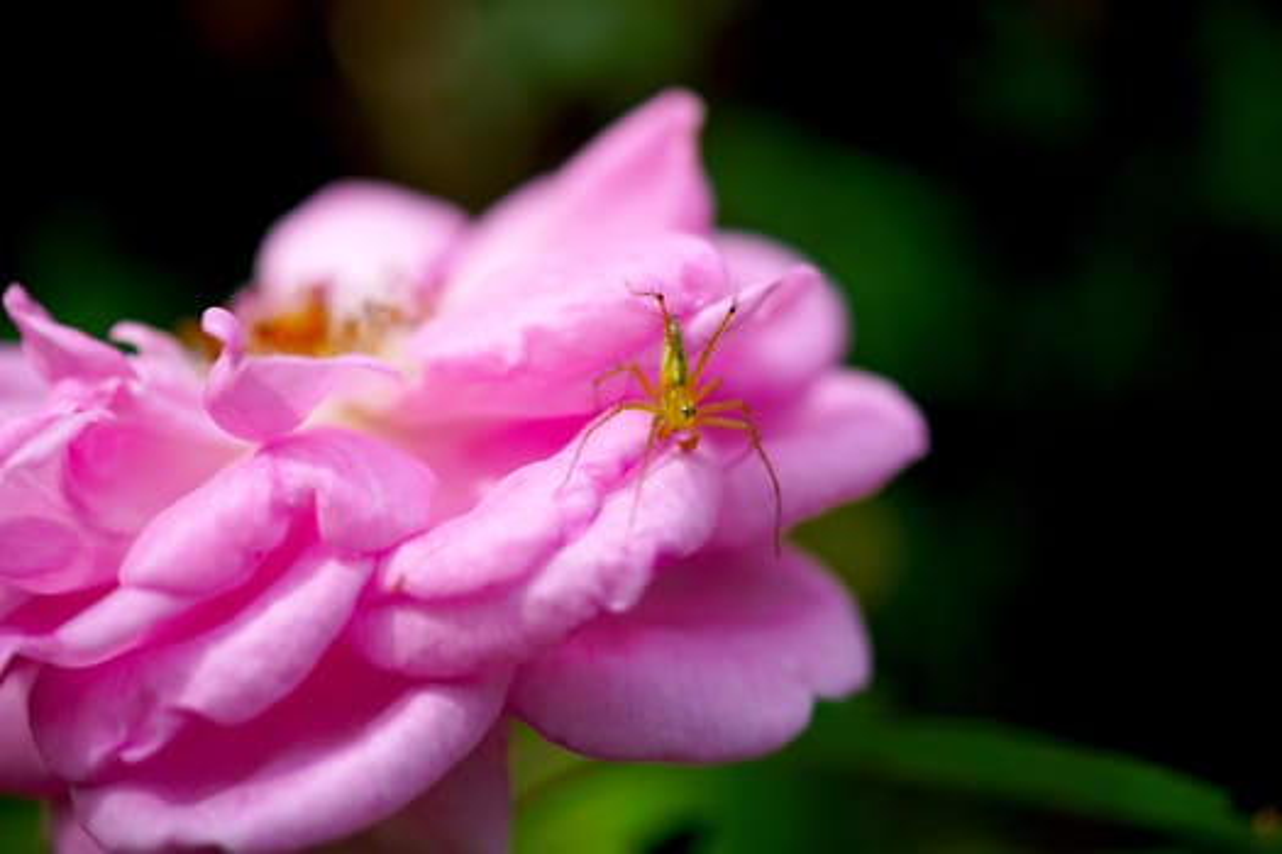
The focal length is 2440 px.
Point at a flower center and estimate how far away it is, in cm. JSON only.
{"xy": [311, 328], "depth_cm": 18.2}
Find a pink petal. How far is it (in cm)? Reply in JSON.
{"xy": [538, 559], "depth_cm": 13.0}
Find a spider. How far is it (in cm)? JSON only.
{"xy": [684, 403], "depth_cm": 14.1}
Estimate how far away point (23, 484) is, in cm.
13.6
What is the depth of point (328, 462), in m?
0.136
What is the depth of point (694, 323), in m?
0.138
